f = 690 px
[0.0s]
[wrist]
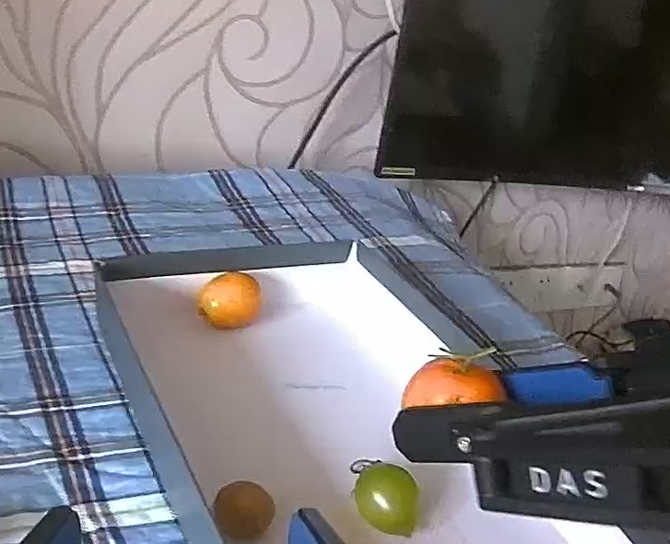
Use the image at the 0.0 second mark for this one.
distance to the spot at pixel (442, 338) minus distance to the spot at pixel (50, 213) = -10.5 centimetres
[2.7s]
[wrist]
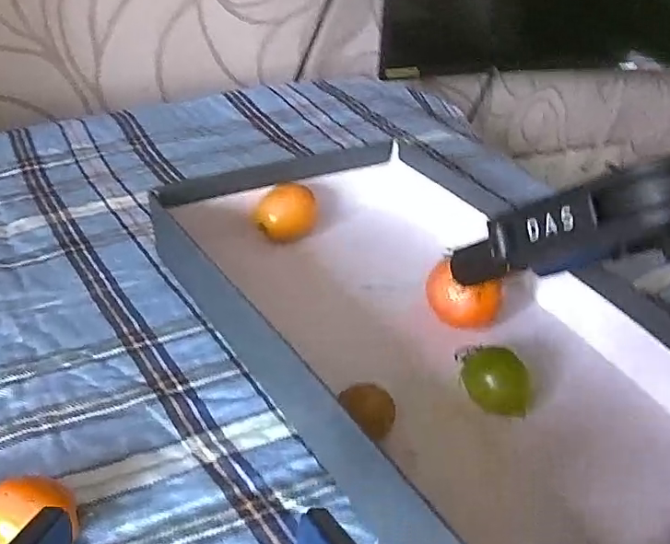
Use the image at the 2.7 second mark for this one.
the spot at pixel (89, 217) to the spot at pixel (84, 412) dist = 17.5 centimetres
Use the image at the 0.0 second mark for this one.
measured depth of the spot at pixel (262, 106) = 73.0 centimetres
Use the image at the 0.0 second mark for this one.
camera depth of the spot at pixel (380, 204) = 61.5 centimetres
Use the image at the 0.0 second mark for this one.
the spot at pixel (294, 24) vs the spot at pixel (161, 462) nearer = the spot at pixel (161, 462)
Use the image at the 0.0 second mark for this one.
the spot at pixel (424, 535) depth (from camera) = 28.1 centimetres
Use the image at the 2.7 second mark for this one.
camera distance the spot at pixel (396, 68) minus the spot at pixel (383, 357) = 40.8 centimetres
